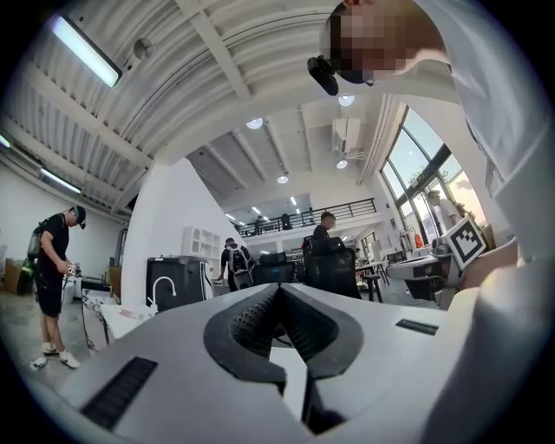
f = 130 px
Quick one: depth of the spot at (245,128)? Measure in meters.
4.787
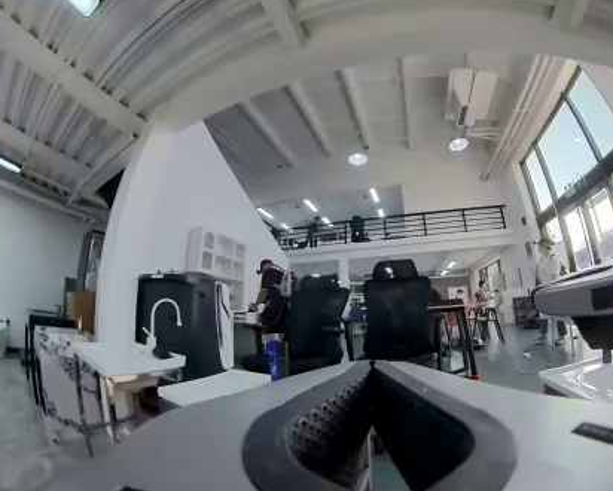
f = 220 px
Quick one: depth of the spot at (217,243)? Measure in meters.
3.450
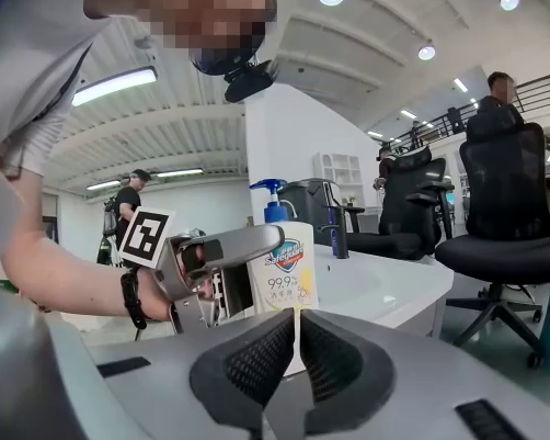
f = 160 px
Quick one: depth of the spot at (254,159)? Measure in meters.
2.032
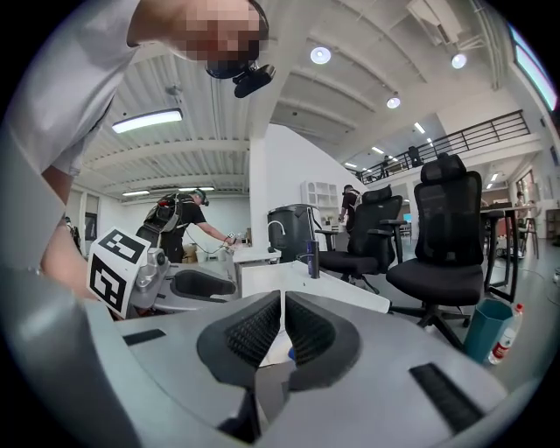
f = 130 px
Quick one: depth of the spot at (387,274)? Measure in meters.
0.608
